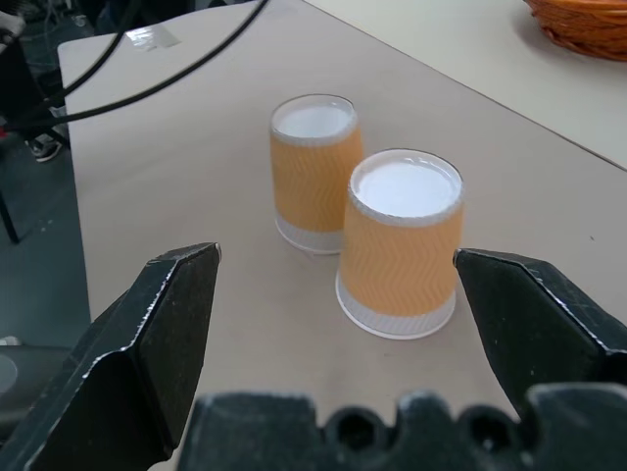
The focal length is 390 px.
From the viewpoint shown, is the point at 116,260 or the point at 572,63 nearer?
the point at 116,260

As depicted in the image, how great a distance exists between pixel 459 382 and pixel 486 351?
0.124 meters

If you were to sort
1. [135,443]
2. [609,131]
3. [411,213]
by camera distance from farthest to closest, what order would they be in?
[609,131]
[411,213]
[135,443]

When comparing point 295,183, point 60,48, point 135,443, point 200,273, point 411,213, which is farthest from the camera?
point 60,48

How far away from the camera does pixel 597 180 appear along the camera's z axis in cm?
29.1

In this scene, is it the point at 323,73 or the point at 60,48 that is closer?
the point at 323,73

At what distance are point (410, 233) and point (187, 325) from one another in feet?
0.390

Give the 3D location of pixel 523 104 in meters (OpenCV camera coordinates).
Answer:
(0.211, -0.124, 0.371)

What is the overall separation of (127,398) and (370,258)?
14.3cm

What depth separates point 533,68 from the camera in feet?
1.361

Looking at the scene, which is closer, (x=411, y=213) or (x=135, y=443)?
(x=135, y=443)

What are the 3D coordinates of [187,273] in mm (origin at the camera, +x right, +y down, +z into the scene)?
(-24, 8, 78)

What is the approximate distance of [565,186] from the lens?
289 millimetres

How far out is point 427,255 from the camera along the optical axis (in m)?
0.178

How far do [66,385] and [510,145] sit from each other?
1.182 feet

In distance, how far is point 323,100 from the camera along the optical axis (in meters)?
0.235

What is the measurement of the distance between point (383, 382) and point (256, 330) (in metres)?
0.078

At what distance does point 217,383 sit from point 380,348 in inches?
3.59

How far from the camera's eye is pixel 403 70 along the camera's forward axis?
444 millimetres

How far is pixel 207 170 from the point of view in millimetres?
340

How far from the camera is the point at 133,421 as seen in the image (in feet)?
0.203

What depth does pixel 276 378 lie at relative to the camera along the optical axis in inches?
8.16

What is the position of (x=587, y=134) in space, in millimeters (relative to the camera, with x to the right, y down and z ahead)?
(244, -84, 330)
